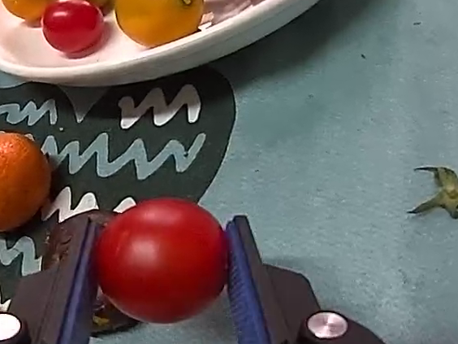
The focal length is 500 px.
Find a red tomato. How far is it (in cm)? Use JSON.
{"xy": [161, 259], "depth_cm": 10.4}
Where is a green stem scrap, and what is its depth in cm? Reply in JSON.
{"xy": [445, 200], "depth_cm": 13.3}
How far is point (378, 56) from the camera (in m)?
0.183
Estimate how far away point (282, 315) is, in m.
0.085
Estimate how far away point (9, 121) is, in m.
0.253
